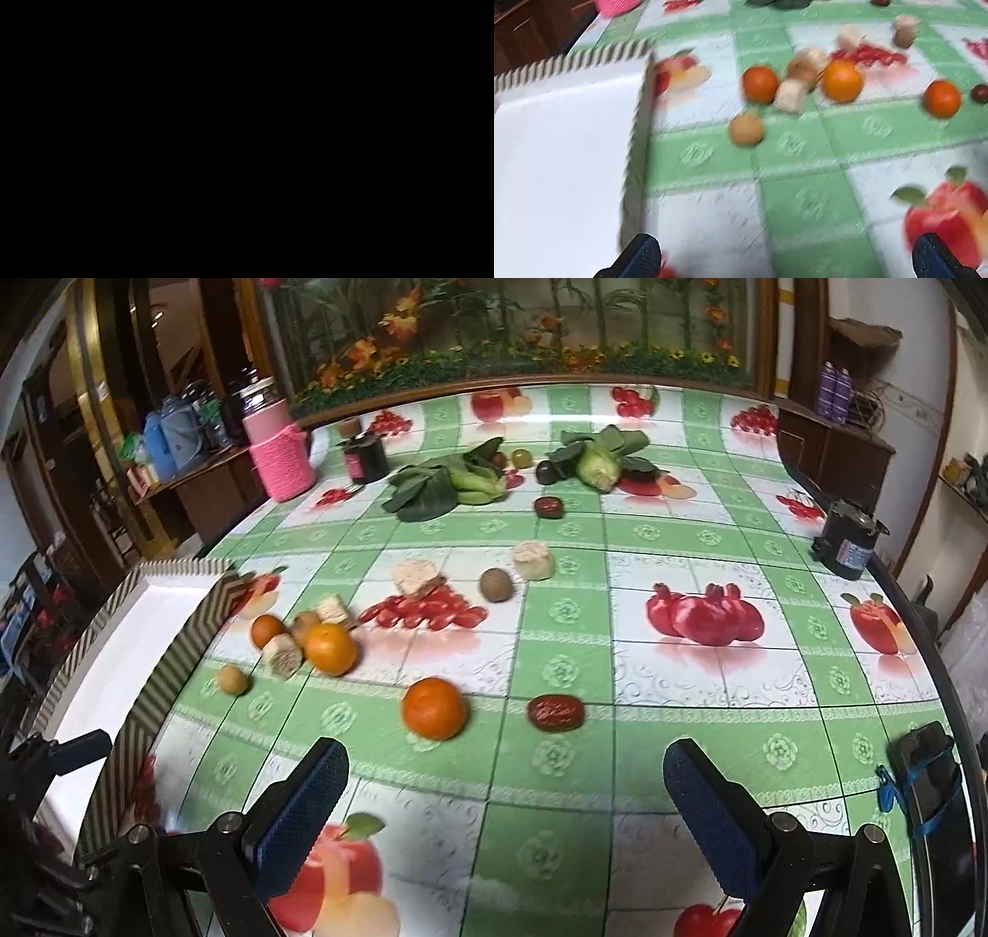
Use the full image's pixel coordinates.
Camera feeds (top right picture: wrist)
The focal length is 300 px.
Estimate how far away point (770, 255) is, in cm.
15.4
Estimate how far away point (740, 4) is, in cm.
37.9
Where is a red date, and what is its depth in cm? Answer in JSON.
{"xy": [981, 93], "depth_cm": 23.7}
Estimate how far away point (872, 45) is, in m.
0.307
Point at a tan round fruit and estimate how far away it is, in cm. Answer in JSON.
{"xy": [746, 130], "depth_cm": 19.6}
